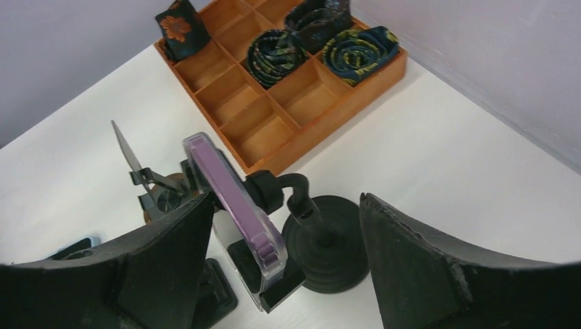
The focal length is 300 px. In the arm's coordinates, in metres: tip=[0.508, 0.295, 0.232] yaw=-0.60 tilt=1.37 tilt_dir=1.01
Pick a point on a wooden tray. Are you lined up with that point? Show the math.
Wooden tray: pixel (271, 123)
Spot straight below the gripper: (328, 263)
Gap right in the image ≈ -0.072 m
Gap up in the image ≈ 0.204 m
Image right, in the arm's axes = (cos(yaw), sin(yaw)) = (cos(-0.60), sin(-0.60)) = (0.825, -0.565)
Image up, in the arm's axes = (-sin(yaw), cos(yaw)) = (0.565, 0.825)
Move = gap right × image right + gap up × image up = -0.072 × (0.825, -0.565) + 0.204 × (0.565, 0.825) = (0.056, 0.209) m
Goal = tip + move = (0.508, 0.295) + (0.056, 0.209) = (0.564, 0.504) m
Length of the move = √(0.056² + 0.209²) = 0.216 m
Lined up (within 0.02 m)? 0.216 ≥ 0.02, so no
